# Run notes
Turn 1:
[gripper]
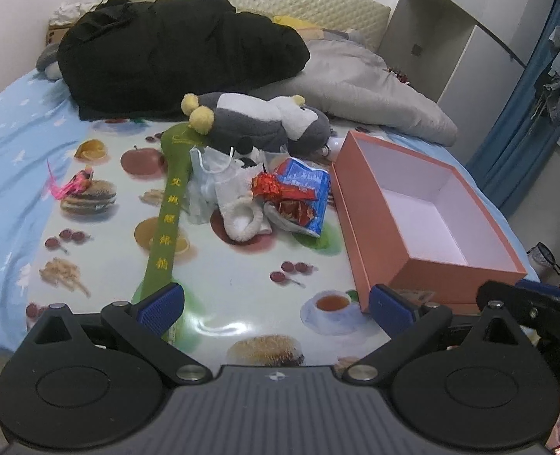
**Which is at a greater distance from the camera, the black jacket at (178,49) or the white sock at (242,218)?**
The black jacket

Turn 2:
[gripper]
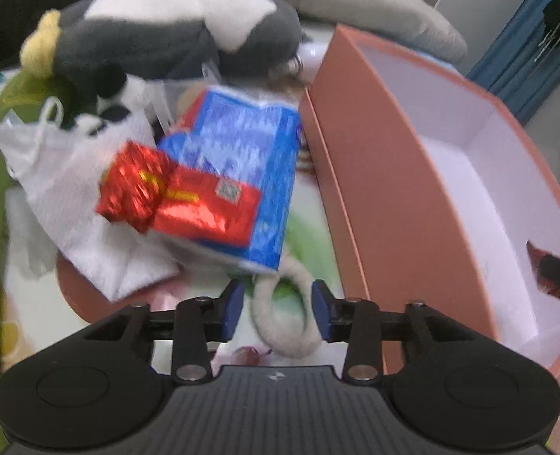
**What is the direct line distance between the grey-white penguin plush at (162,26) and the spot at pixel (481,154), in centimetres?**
48.2 cm

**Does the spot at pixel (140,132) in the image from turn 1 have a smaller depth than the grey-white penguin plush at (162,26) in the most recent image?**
Nope

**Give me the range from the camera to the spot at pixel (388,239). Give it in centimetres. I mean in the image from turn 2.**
18.1 cm

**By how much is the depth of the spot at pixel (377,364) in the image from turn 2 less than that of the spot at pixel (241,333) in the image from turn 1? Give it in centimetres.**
26.7 cm

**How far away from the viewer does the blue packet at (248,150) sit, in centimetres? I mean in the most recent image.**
20.0 cm

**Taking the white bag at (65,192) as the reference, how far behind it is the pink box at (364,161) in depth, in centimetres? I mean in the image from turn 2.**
6.4 cm

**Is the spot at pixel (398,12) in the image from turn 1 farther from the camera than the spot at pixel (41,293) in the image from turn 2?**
Yep

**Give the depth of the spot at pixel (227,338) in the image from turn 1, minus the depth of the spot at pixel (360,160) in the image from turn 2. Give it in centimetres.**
10.8 cm

